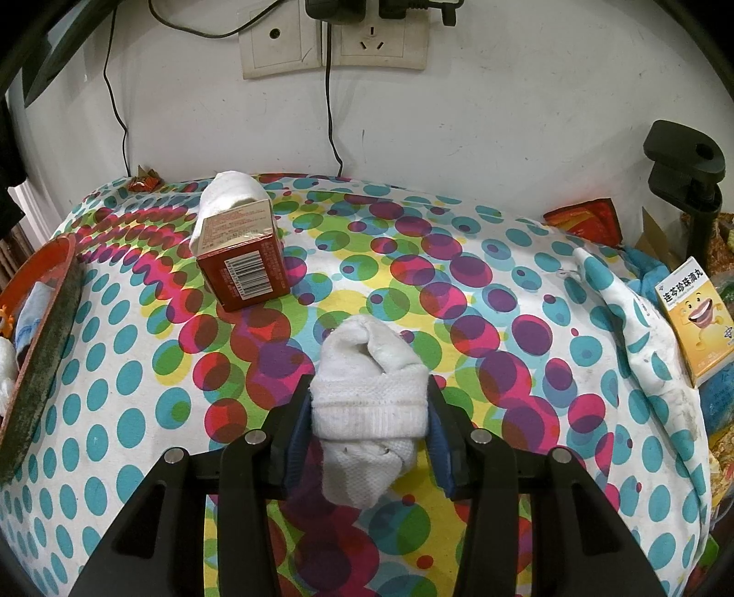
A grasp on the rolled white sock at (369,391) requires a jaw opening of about 1.6 in.
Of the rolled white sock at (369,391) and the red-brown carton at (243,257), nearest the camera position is the rolled white sock.
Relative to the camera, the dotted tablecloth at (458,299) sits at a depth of 6.3 in.
